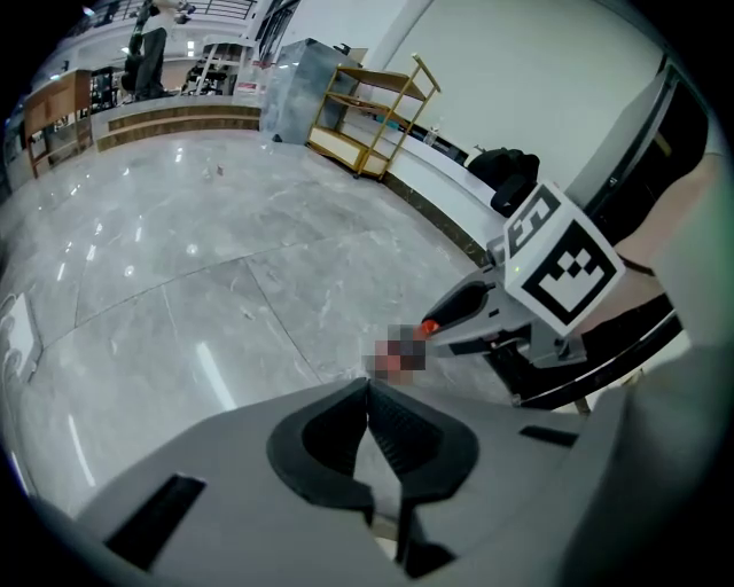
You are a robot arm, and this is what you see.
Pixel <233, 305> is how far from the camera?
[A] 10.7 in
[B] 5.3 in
[A] 10.7 in
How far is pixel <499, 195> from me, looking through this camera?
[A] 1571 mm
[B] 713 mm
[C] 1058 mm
[B] 713 mm
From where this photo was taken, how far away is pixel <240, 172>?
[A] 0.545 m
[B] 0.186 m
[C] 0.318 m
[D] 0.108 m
[A] 0.545 m
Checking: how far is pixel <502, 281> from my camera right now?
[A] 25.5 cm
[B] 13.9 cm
[B] 13.9 cm
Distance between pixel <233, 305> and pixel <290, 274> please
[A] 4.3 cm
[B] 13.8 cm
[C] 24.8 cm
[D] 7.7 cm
[B] 13.8 cm
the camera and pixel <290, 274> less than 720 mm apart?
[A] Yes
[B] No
[A] Yes
